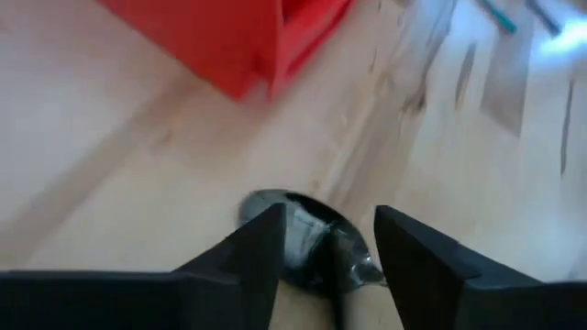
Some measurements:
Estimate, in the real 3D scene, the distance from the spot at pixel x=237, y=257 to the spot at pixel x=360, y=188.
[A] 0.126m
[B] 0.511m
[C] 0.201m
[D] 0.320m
A
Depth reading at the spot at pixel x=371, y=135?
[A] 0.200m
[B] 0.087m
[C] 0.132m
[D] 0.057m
A
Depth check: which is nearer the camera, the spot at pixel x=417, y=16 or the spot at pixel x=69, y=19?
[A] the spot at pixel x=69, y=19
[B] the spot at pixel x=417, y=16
A
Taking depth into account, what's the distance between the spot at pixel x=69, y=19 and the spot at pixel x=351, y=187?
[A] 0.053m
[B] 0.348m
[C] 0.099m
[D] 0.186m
D
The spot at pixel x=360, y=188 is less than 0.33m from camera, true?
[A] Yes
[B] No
A
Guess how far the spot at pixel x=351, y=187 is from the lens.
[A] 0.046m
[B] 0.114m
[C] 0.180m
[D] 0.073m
C
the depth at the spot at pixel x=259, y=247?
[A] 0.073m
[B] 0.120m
A
